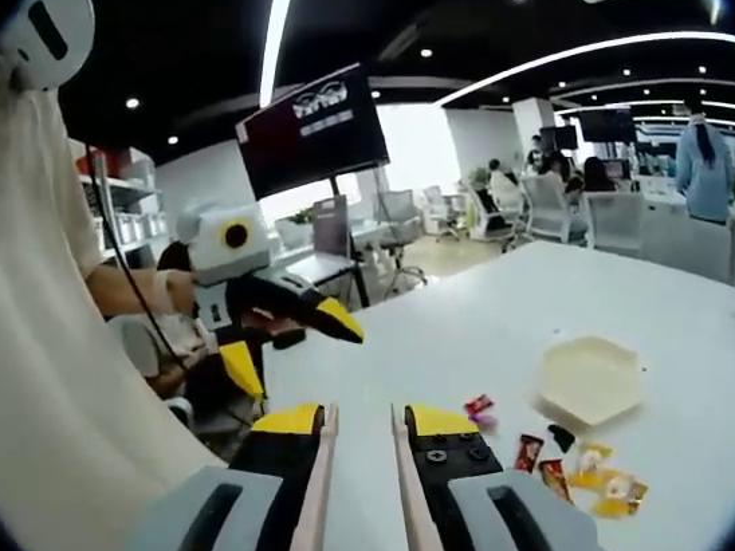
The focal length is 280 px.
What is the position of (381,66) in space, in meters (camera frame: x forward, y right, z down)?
(3.406, 0.214, -3.130)

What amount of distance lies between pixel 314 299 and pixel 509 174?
3.657 metres

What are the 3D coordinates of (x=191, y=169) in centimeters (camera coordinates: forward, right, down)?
(391.7, -300.1, -180.3)

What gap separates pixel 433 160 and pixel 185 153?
4689 mm

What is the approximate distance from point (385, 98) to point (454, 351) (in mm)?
5420

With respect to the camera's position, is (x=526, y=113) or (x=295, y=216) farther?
(x=526, y=113)

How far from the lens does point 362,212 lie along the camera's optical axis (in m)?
5.129

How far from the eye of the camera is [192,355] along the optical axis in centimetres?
104.5

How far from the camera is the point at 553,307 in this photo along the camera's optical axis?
0.596 metres

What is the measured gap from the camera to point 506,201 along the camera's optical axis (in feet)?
10.641

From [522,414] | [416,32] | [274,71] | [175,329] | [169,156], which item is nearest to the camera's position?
[522,414]

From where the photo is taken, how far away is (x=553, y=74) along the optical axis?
337.6 cm

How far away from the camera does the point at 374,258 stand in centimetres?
286.3

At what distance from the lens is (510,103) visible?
202.45 inches

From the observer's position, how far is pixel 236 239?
0.229 m

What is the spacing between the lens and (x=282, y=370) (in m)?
0.634

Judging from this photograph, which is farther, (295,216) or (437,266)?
(437,266)

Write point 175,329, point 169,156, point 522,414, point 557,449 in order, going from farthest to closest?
1. point 169,156
2. point 175,329
3. point 522,414
4. point 557,449

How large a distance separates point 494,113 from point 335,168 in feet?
21.297

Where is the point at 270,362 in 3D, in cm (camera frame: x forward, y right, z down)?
(67.5, -24.9, 22.4)

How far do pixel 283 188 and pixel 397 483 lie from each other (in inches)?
39.71

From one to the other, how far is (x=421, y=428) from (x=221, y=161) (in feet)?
16.610
